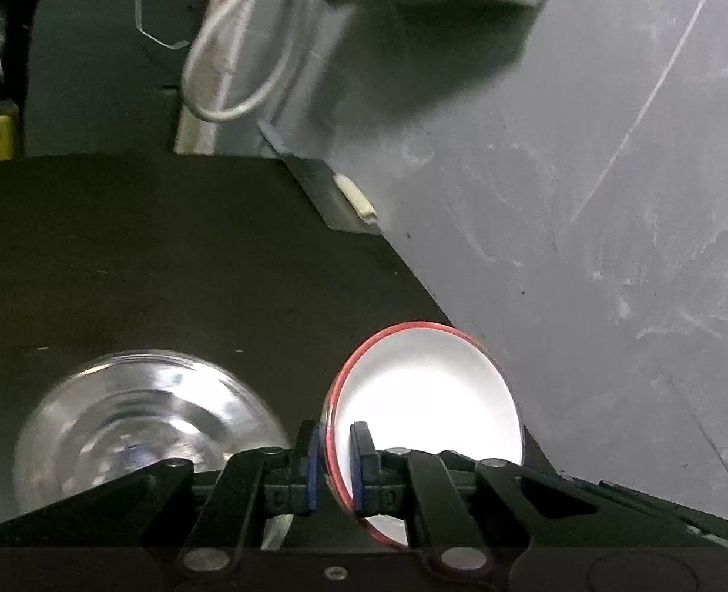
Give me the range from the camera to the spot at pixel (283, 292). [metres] It's about 0.412m away.
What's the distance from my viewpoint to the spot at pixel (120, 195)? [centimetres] Close to 42.1cm.
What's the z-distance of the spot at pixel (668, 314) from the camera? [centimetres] About 29.5cm from the camera.
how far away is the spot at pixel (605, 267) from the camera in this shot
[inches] The depth is 13.4in.
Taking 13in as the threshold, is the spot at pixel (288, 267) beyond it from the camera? Yes.
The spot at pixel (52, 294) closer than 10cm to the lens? No.
